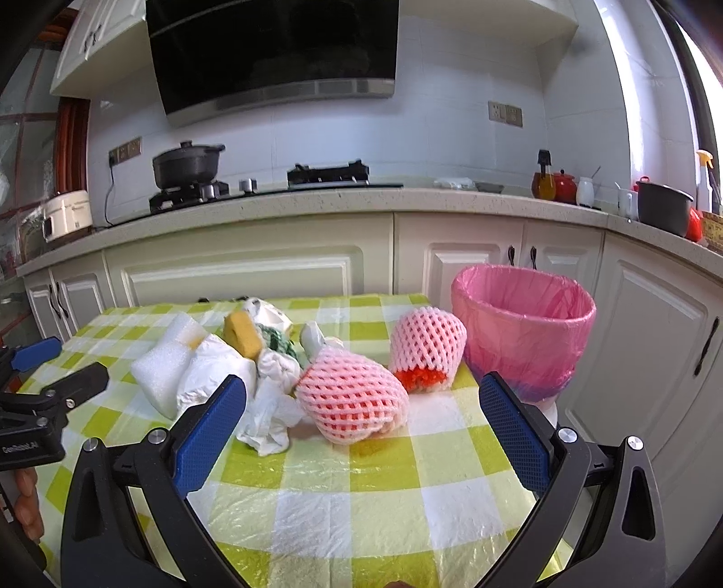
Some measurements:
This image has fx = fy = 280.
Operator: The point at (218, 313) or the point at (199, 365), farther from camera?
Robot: The point at (218, 313) sits farther back.
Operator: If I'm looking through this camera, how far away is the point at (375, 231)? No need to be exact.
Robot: 518 mm from the camera.
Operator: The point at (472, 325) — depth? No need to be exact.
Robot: It's 351 mm away.
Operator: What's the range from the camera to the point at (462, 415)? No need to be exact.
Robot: The depth is 252 mm.
